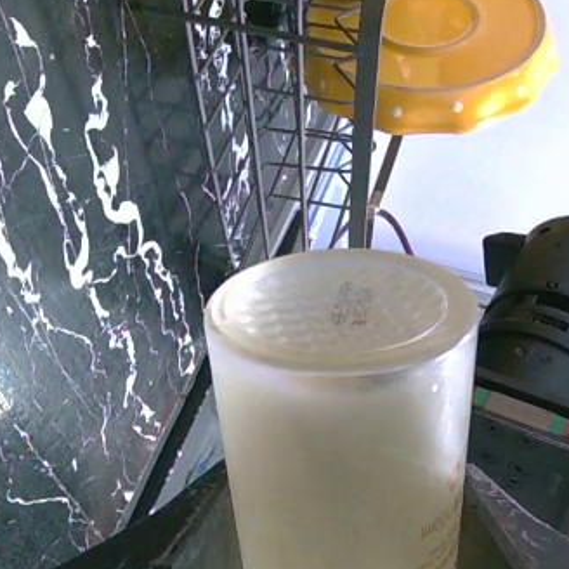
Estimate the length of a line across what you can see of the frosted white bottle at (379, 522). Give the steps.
True size: about 3.9 cm
Edge pixels: (236, 522), (458, 522)
Size in pixels = 458 - 236 = 222 px
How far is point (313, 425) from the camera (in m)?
0.095
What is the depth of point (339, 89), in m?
0.452
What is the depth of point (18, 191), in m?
0.264
